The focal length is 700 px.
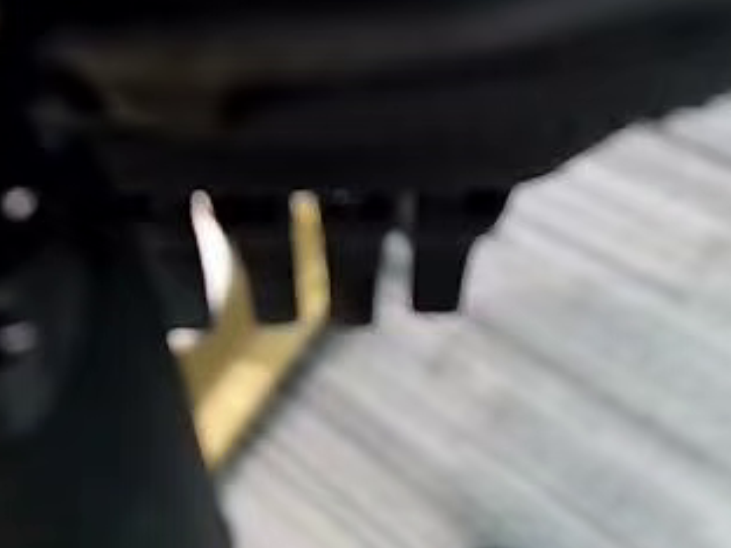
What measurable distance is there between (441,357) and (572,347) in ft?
0.345

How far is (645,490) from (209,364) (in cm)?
34.2

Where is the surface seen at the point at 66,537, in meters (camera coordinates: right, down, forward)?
(-0.028, 0.024, 0.063)

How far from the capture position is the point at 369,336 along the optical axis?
624 millimetres

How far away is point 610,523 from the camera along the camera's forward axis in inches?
20.40

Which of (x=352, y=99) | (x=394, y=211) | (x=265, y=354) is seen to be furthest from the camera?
(x=265, y=354)

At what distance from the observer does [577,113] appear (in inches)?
2.84

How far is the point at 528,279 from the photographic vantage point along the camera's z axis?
0.596 metres

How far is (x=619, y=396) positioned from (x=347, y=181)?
20.49 inches

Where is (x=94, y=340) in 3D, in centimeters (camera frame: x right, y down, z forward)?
(-2.5, 0.6, 6.4)

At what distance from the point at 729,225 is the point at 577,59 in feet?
1.830

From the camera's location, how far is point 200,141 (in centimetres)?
6.6

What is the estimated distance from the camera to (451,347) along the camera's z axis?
598 mm

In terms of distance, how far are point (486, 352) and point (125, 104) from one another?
54.6cm

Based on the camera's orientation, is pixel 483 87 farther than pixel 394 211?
No

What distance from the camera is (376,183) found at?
75mm

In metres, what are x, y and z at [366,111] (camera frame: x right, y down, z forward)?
(0.000, -0.015, 0.065)

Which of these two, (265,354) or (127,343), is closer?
(127,343)

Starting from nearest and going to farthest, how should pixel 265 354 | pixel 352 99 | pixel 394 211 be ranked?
pixel 352 99, pixel 394 211, pixel 265 354

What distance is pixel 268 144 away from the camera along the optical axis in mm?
67

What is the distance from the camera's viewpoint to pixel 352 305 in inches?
5.19

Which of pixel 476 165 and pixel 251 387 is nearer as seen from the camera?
pixel 476 165

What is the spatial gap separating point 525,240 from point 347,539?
291 mm
